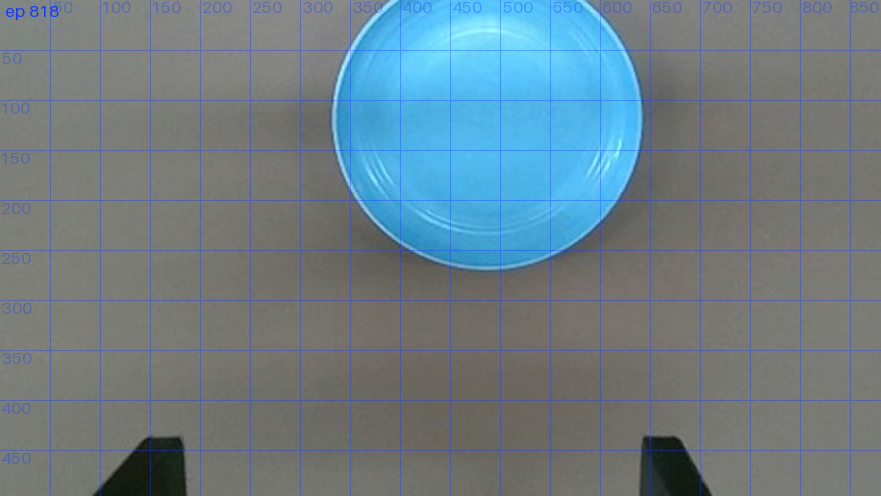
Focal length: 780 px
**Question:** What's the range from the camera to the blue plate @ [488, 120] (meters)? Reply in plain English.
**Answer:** I'd estimate 0.511 m.

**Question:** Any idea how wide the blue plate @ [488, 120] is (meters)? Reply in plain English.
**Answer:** My estimate is 0.196 m.

